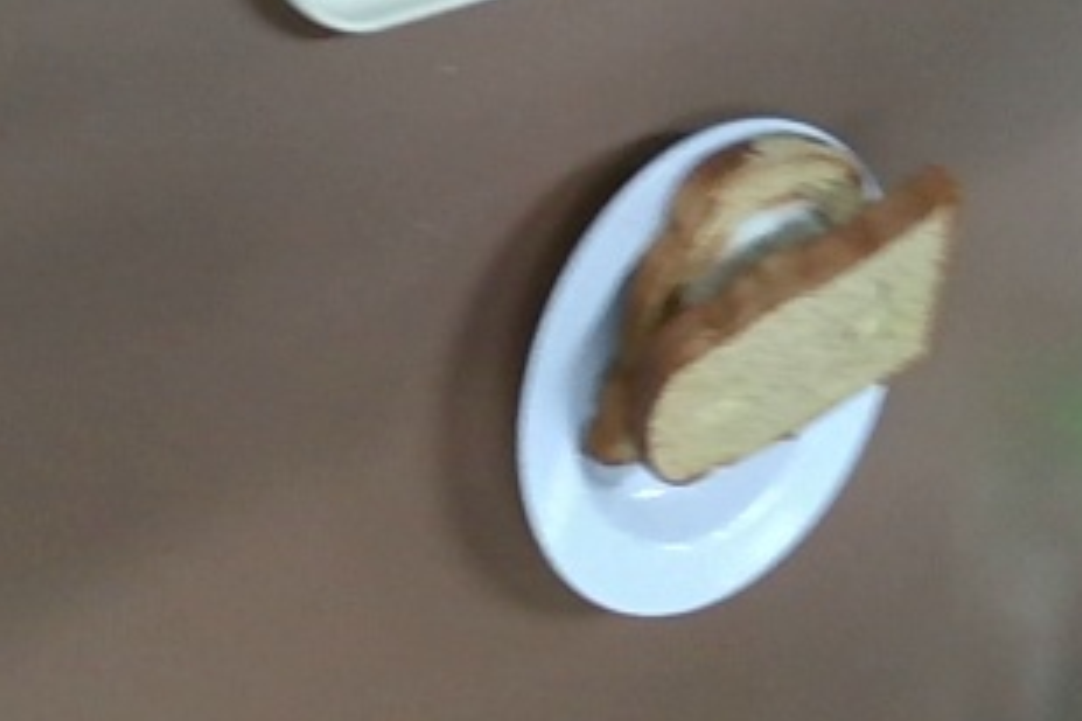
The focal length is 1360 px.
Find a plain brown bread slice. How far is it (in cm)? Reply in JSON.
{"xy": [828, 316], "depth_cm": 52.4}
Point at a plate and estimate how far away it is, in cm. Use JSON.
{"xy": [639, 544], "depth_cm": 59.2}
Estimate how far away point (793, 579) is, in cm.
71.1
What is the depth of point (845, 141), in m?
0.629
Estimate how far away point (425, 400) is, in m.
0.532
